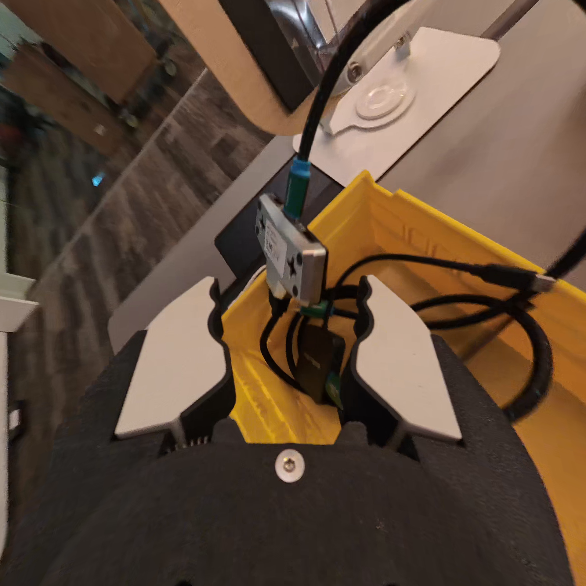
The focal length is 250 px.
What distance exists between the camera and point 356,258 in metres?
0.276

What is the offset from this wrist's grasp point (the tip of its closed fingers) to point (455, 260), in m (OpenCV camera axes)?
(0.122, -0.016, 0.039)

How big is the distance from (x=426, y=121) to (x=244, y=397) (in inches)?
14.35

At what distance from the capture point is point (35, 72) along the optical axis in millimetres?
1873

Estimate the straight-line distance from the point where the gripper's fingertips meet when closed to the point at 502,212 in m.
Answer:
0.235

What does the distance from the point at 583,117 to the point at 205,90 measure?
8.065 ft

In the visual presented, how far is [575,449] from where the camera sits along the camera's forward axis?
0.178m

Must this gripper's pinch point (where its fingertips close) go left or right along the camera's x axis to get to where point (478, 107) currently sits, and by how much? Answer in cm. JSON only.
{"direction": "right", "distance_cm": 20.8}

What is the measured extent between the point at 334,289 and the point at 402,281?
79 millimetres

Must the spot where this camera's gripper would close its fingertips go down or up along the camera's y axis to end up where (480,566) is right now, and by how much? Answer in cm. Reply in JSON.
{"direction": "down", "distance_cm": 5.1}

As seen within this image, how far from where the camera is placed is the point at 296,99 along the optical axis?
0.187 meters

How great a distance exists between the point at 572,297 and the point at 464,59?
33.1 cm

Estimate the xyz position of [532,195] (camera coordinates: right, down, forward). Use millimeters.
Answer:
(226, -92, 232)

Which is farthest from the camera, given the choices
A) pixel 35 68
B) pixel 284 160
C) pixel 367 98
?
pixel 35 68

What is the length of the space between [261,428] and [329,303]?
0.120 metres

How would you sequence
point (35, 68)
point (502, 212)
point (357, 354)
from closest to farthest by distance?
point (357, 354) < point (502, 212) < point (35, 68)

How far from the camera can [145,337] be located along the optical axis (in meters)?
0.084

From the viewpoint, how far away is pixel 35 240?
9.233ft

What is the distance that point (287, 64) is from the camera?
0.174 m

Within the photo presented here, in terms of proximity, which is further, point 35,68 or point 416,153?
point 35,68

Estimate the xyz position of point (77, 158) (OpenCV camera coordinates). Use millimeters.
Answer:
(-2523, -1579, 2881)

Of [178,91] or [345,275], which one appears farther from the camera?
[178,91]

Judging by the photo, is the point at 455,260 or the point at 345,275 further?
the point at 345,275

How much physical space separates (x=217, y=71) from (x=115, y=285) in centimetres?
209.0

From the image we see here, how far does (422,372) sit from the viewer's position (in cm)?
7.4

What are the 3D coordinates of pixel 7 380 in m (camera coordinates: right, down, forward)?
(-2.502, 0.767, 2.157)

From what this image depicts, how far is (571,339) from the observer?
5.85 inches
